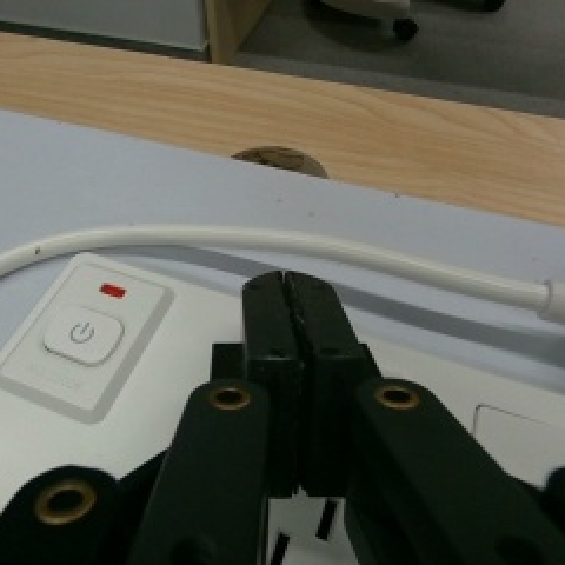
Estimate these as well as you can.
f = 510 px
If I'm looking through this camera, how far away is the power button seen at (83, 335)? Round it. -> 12 cm.
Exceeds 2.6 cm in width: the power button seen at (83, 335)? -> No.
